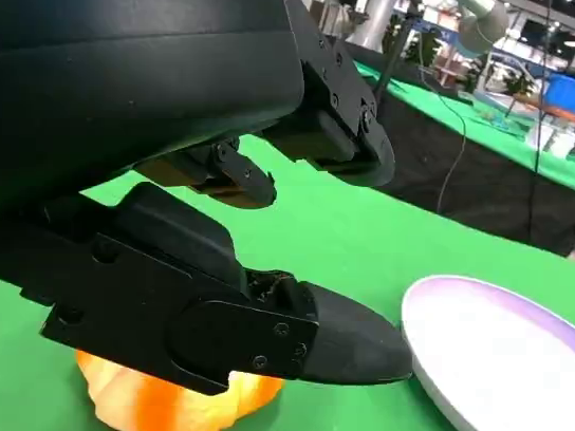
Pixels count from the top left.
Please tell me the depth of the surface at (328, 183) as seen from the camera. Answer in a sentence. The surface at (328, 183) is at a depth of 572 millimetres.
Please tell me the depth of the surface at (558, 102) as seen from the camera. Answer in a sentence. The surface at (558, 102) is at a depth of 1009 millimetres.
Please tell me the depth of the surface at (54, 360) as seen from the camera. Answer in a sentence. The surface at (54, 360) is at a depth of 216 millimetres.
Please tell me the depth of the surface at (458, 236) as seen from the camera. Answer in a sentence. The surface at (458, 236) is at a depth of 544 millimetres.
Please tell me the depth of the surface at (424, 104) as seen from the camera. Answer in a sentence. The surface at (424, 104) is at a depth of 988 millimetres.
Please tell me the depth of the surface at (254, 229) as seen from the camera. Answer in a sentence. The surface at (254, 229) is at a depth of 400 millimetres.
